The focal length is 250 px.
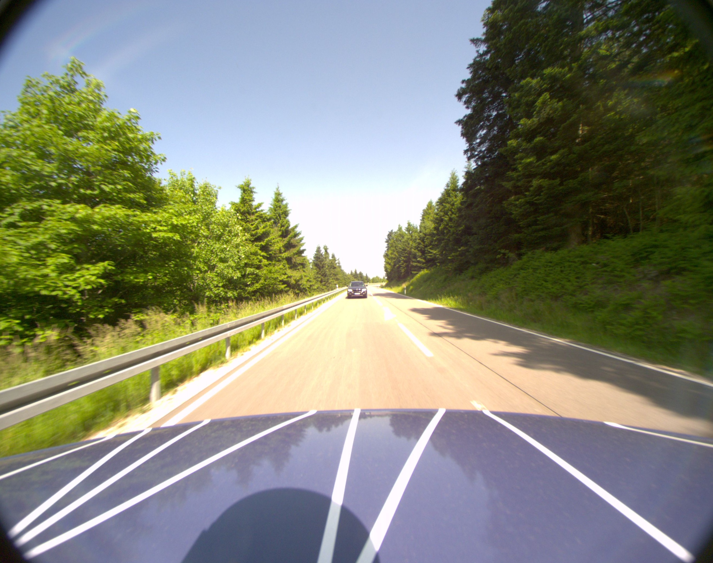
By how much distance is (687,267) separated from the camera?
6811mm

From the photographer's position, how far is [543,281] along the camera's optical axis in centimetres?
1115

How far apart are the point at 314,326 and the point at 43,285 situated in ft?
24.3

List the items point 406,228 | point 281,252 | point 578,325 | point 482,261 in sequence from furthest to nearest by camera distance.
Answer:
point 406,228, point 281,252, point 482,261, point 578,325

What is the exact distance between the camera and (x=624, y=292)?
7.85 metres

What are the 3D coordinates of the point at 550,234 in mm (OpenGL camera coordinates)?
(9798, 2557, -12756)

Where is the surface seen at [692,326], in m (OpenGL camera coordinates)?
(7.75, -0.97, -5.80)

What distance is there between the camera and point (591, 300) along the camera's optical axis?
8309 millimetres

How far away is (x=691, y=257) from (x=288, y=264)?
94.3 feet

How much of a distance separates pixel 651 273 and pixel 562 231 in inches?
203

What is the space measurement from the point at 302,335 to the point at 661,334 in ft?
30.9

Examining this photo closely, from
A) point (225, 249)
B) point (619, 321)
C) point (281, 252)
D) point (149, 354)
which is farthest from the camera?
point (281, 252)

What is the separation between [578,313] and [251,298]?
70.1 feet

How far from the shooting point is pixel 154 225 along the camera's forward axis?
7.31 meters

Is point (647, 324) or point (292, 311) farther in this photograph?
point (292, 311)

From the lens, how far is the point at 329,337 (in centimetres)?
780

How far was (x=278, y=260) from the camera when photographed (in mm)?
24937

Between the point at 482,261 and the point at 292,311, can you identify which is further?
the point at 482,261

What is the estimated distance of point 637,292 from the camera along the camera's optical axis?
773cm

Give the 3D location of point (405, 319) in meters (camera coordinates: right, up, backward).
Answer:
(2.04, -1.49, -10.66)

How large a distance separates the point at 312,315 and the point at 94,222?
8.88 m

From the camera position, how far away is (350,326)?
945cm

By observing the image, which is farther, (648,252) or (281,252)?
(281,252)
